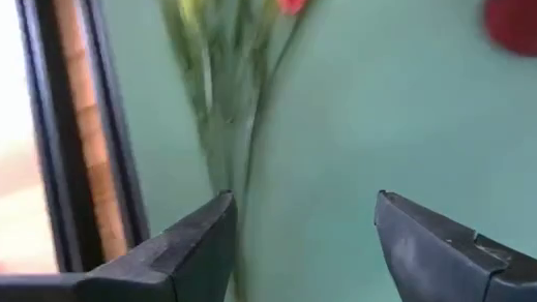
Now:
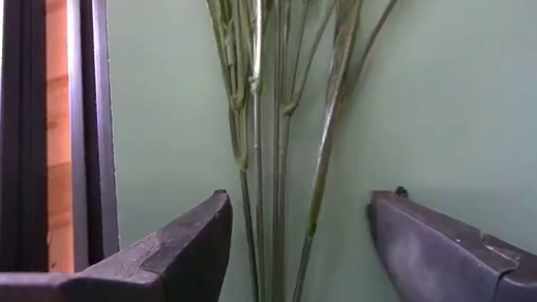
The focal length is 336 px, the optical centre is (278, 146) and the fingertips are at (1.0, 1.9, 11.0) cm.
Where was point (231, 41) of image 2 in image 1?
[192, 83]
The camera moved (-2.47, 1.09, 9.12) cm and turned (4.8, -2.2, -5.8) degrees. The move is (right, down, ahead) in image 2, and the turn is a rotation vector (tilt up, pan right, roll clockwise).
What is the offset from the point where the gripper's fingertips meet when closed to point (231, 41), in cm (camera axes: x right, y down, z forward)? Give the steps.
Match in image 1: (192, 83)
Lens distortion: small
Corrected for the turn = (192, 83) rotated by (-4.8, 2.2, 5.8) degrees = (212, 105)
Disparity in y = 105 - 41 = 64 px
Pixels from centre = 105 - 146 = -41 px
Depth = (focal length * move down - pixels from centre * move ahead) / disparity = (336 * 1.09 - (-41) * 9.12) / 64 = (366.24 - (-373.92)) / 64 = 740.16 / 64 = 11.6 cm
Right of the camera = (x - centre x) * depth / focal length = (231 - 278) * 11.6 / 336 = -1.6 cm
Down from the camera = (y - centre y) * depth / focal length = (41 - 146) * 11.6 / 336 = -3.6 cm
Offset = (right, down, depth) - fingertips = (-1.6, -3.6, 11.6) - (1.0, 1.9, 11.0) = (-2.6, -5.5, 0.6) cm
Would closing now pinch that exact spot? no
